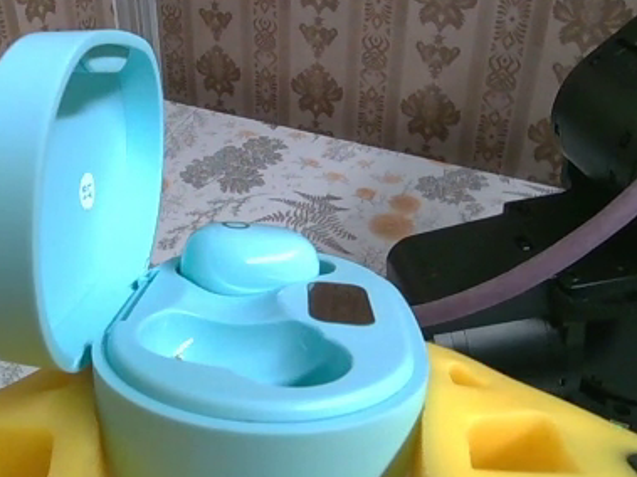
Splitting the image down the middle and listing items per half, on which half's list, right or left, does the lid appear? Answer in JSON. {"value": "left"}
Measuring x from the photo's centre, increasing to the right, is the lid's horizontal error positive or negative? Answer in JSON. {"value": "negative"}
